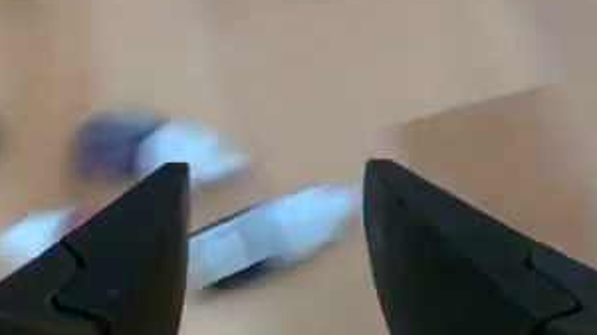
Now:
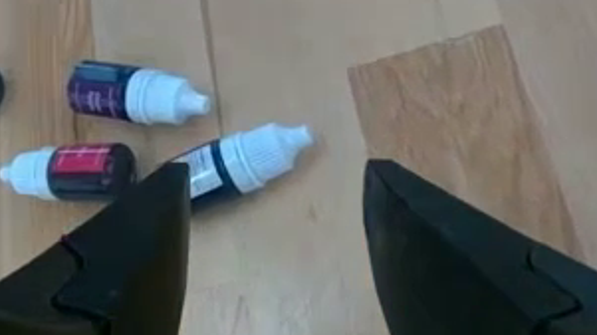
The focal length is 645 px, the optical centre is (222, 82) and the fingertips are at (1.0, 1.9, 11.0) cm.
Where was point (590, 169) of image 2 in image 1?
out of view
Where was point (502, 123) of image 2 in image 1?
[555, 184]
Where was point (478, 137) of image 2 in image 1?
[532, 196]
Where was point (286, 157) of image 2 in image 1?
[329, 227]
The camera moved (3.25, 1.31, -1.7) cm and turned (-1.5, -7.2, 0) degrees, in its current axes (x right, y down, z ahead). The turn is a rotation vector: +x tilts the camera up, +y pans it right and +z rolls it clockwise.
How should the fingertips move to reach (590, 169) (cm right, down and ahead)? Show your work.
In image 1: out of view, so can't triangulate
Estimated depth ≈ 16.4 cm
Right of the camera = (x - centre x) × depth / focal length = (590 - 222) × 16.4 / 645 = 9.4 cm
Down from the camera = (y - centre y) × depth / focal length = (169 - 82) × 16.4 / 645 = 2.2 cm
From the fingertips = (right, down, depth) - fingertips = (9.4, 2.2, 16.4) - (1.0, 1.9, 11.0) = (8.4, 0.3, 5.4) cm
Is that point where the fingertips would close? no
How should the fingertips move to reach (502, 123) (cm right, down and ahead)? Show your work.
In image 1: (555, 184)
Lens distortion: small
Without the rotation = (555, 184) rotated by (1.5, 7.2, 0) degrees = (664, 174)
Shift in x = 664 - 502 = 162 px
Pixels from centre = 664 - 222 = 442 px
Depth = (focal length × move right - pixels from centre × move ahead) / shift = (645 × 3.25 - 442 × (-1.7)) / 162 = (2096.25 - (-751.4)) / 162 = 2847.65 / 162 = 17.6 cm
Right of the camera = (x - centre x) × depth / focal length = (502 - 222) × 17.6 / 645 = 7.6 cm
Down from the camera = (y - centre y) × depth / focal length = (123 - 82) × 17.6 / 645 = 1.1 cm
From the fingertips = (right, down, depth) - fingertips = (7.6, 1.1, 17.6) - (1.0, 1.9, 11.0) = (6.6, -0.8, 6.6) cm
Is that point where the fingertips would close? no
